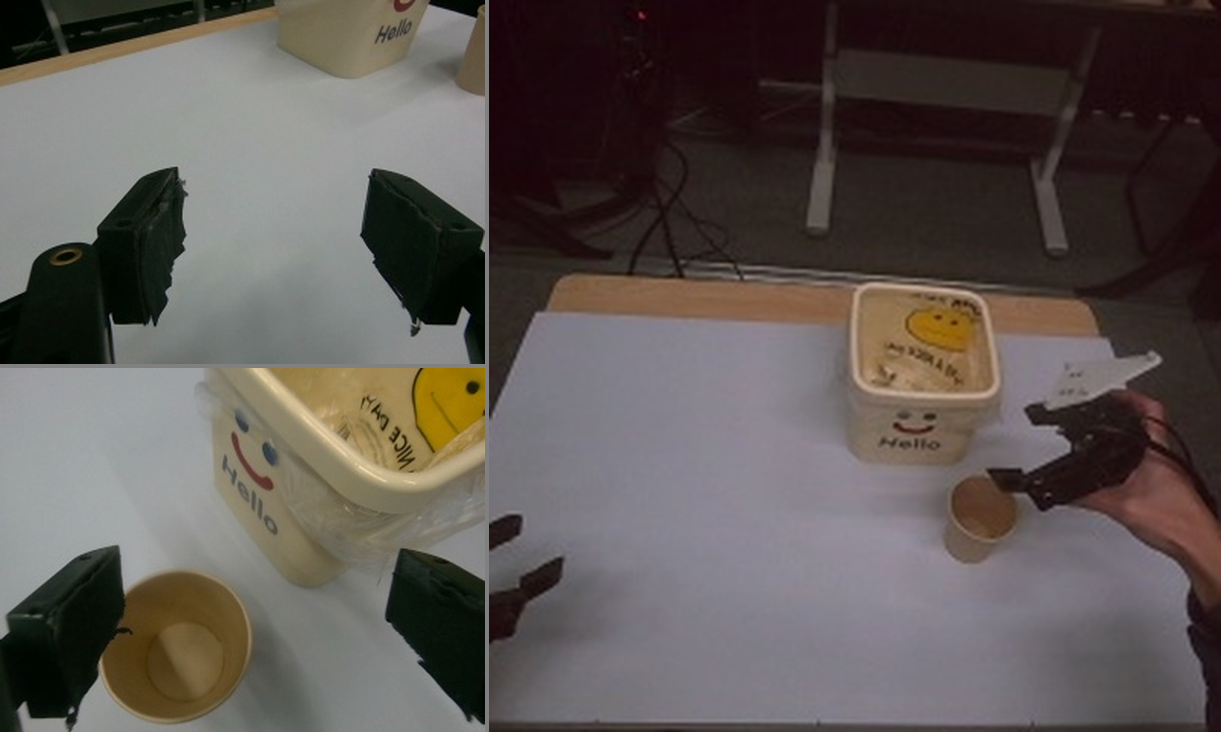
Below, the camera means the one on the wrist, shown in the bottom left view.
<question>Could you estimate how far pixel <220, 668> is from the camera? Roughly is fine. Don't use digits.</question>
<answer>twenty-three centimetres</answer>
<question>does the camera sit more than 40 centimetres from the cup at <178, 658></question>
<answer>no</answer>
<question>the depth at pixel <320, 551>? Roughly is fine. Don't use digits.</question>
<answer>twenty centimetres</answer>
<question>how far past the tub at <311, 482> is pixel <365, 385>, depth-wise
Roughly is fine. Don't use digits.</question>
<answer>twelve centimetres</answer>
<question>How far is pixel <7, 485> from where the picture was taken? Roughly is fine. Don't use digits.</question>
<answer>twenty-seven centimetres</answer>
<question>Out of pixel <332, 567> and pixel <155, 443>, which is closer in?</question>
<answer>pixel <332, 567></answer>
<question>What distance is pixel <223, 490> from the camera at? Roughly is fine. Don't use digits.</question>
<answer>twenty-seven centimetres</answer>
